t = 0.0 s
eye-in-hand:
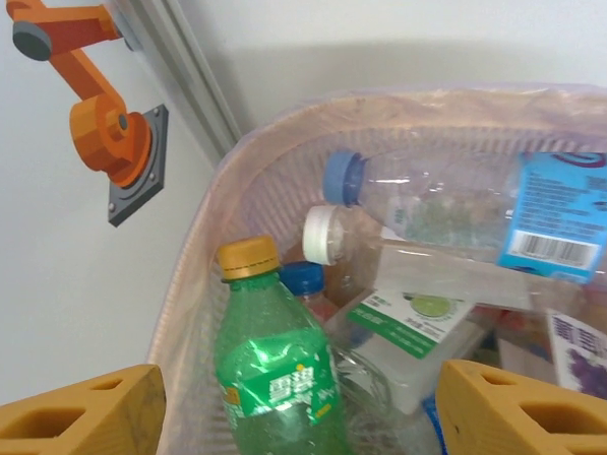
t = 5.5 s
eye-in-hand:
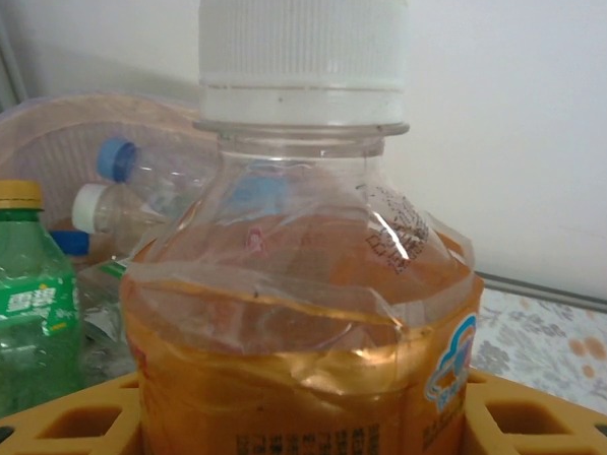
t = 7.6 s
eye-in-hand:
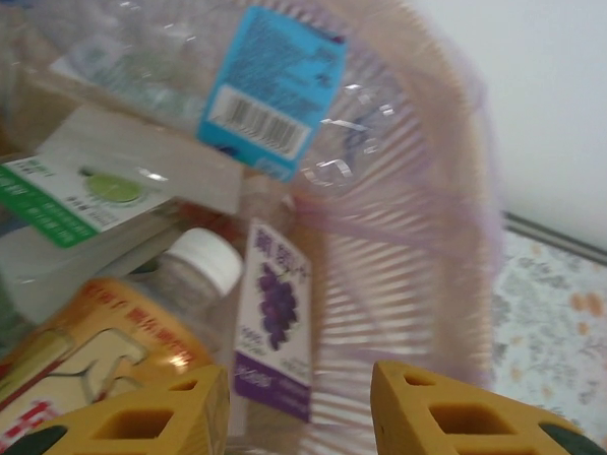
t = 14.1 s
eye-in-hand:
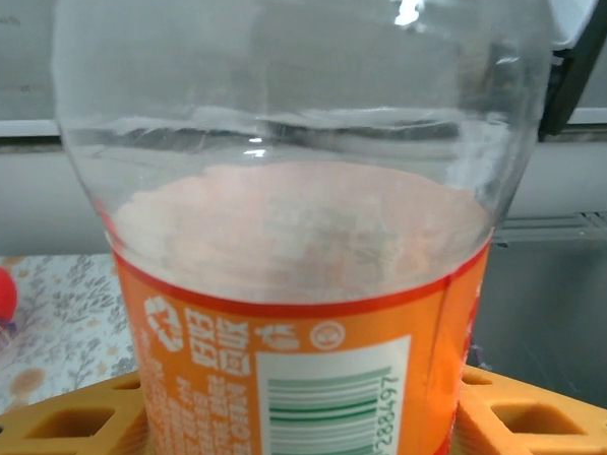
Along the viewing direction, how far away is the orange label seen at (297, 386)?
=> Approx. 55 mm.
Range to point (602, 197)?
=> Approx. 836 mm.
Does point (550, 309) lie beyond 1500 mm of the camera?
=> No.
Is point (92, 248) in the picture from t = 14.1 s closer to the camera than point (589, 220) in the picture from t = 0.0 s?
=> No.
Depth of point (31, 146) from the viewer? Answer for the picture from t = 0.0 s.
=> Approx. 244 mm.
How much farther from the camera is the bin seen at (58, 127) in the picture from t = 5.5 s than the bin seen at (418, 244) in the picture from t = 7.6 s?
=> 112 mm.
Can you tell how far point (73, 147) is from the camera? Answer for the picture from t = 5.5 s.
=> Approx. 283 mm.
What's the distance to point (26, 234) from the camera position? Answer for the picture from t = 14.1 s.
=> Approx. 819 mm.
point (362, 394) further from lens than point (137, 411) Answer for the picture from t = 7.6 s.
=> Yes.
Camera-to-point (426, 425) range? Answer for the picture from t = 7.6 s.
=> Approx. 63 mm.
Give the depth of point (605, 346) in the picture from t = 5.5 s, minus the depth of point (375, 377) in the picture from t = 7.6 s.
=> 593 mm.
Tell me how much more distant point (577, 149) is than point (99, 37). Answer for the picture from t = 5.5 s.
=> Approx. 81 mm.
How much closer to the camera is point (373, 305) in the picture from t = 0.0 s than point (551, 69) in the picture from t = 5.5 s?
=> 178 mm.
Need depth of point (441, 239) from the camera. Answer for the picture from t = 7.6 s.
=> Approx. 144 mm.
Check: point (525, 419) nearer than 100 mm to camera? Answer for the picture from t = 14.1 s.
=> Yes.
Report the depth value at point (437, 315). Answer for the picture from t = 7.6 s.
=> Approx. 137 mm.
